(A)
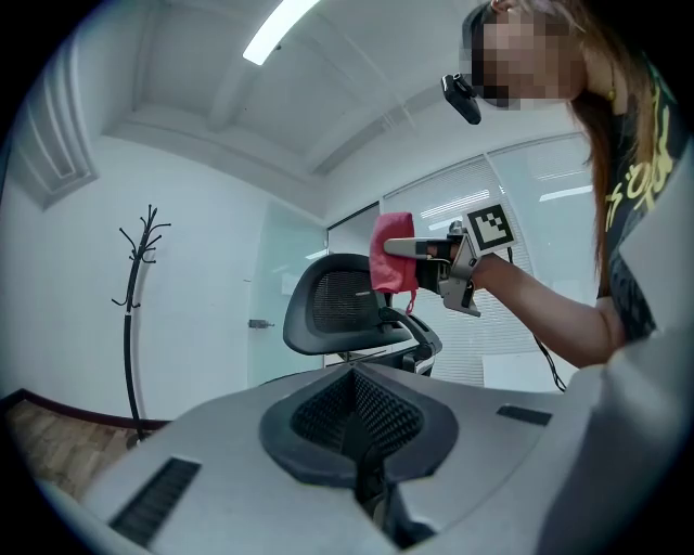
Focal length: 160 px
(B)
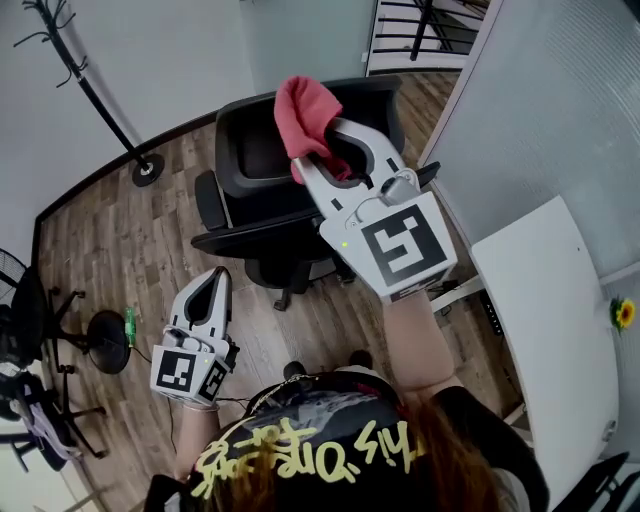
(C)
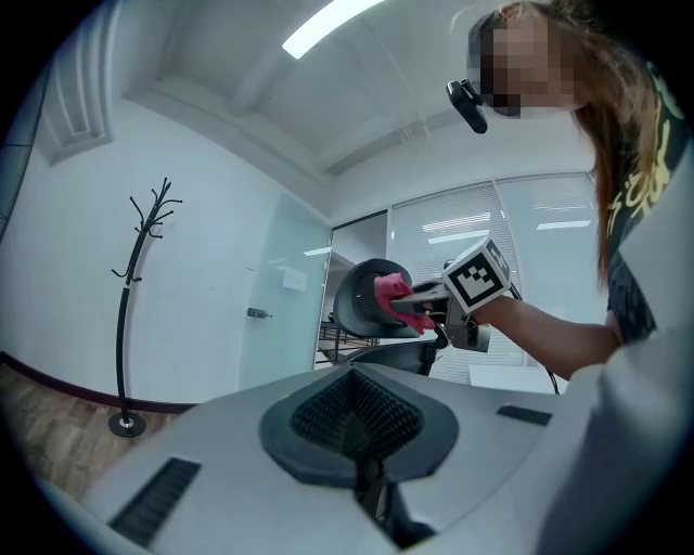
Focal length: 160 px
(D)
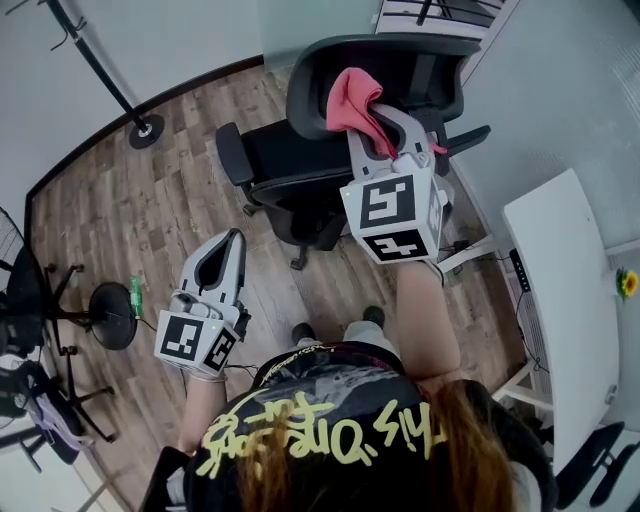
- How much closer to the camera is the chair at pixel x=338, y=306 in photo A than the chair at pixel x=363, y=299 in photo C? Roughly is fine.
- 5 cm
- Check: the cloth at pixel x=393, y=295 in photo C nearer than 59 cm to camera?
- yes
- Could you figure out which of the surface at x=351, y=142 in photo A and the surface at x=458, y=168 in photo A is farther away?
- the surface at x=351, y=142 in photo A
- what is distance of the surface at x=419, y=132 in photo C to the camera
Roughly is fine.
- approx. 172 cm
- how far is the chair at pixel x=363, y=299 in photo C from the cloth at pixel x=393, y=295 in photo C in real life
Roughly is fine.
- approx. 8 cm
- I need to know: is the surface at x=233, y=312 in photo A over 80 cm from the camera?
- yes
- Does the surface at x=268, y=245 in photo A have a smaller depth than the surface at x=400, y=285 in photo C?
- no
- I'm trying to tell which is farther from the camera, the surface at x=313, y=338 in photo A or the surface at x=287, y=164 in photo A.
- the surface at x=287, y=164 in photo A
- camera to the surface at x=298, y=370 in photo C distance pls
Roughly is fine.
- approx. 170 cm
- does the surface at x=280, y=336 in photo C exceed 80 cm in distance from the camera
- yes
